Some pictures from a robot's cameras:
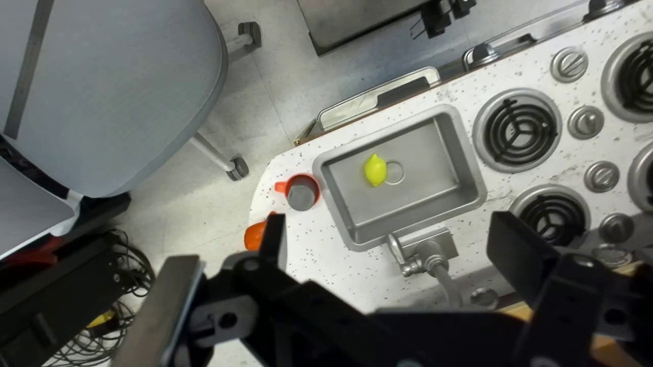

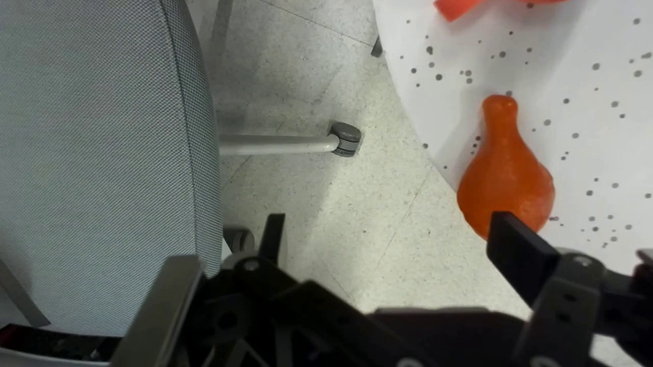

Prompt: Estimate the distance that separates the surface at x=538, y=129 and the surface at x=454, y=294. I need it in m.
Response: 0.769

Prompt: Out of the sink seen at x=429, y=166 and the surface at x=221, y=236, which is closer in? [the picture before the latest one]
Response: sink seen at x=429, y=166

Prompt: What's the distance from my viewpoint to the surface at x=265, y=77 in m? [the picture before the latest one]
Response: 1.128

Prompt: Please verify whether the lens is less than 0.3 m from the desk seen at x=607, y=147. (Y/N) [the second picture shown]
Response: Y

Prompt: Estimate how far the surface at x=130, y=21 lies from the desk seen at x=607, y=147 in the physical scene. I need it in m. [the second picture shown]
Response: 0.347

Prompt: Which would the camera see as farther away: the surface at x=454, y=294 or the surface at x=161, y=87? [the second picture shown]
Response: surface at x=454, y=294

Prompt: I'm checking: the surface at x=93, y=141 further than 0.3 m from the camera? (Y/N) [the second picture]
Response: Y

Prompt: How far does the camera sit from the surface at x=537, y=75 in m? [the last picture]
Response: 0.186

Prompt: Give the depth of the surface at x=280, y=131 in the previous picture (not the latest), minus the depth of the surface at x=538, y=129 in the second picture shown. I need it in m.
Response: 0.963

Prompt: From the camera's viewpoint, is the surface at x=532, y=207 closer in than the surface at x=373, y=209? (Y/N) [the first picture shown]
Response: Y

